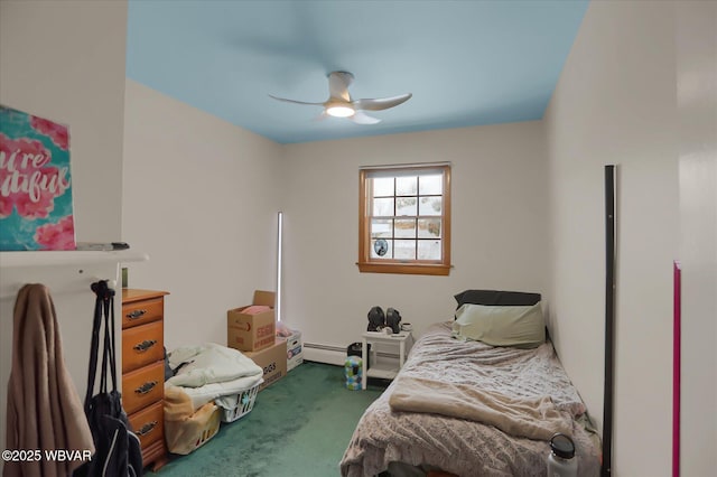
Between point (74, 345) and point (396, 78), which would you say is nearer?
point (74, 345)

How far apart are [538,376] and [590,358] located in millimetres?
526

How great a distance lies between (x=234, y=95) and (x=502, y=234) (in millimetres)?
2830

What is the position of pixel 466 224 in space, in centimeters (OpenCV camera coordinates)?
(114, -15, 370)

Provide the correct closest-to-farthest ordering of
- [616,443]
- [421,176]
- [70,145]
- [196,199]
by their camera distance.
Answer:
[70,145] → [616,443] → [196,199] → [421,176]

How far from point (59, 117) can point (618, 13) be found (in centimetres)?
195

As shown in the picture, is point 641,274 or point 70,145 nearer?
point 70,145

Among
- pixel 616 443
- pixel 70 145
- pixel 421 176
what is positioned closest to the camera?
pixel 70 145

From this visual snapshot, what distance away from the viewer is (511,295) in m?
3.28

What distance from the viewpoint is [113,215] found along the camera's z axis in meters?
1.06

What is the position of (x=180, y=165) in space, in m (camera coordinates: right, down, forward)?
(-1.56, -0.64, 3.06)

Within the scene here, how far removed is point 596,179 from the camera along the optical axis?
169cm

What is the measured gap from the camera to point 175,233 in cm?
301

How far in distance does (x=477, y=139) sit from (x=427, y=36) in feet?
6.02

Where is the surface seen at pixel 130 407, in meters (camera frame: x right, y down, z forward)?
(-1.36, 1.00, 2.08)

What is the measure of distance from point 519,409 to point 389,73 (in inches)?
88.0

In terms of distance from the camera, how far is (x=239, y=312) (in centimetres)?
353

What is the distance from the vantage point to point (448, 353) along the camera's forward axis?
2623 millimetres

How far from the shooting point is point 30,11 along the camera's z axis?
0.84m

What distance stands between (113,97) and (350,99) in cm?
174

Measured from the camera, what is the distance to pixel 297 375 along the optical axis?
376 centimetres

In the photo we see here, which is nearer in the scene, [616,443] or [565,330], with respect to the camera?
[616,443]

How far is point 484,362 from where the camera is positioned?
2.51m
